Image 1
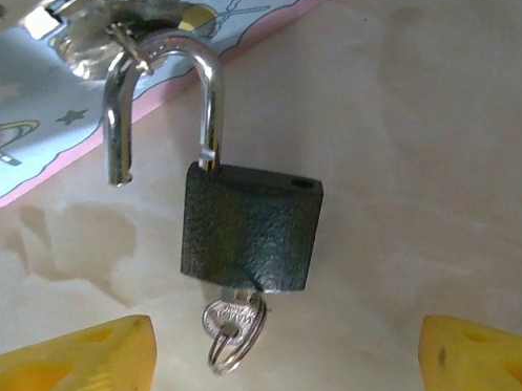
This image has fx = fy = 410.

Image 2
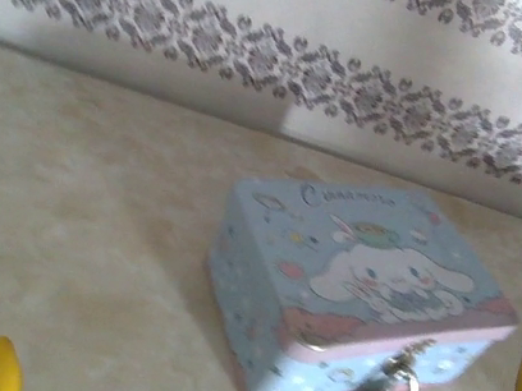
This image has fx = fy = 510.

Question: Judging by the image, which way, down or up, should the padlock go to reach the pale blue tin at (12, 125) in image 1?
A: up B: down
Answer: A

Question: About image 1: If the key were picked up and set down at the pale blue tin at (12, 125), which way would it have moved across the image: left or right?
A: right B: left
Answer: B

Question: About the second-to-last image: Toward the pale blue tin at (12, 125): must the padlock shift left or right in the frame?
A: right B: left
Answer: B

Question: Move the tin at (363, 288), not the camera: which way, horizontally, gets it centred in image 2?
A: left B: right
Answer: A

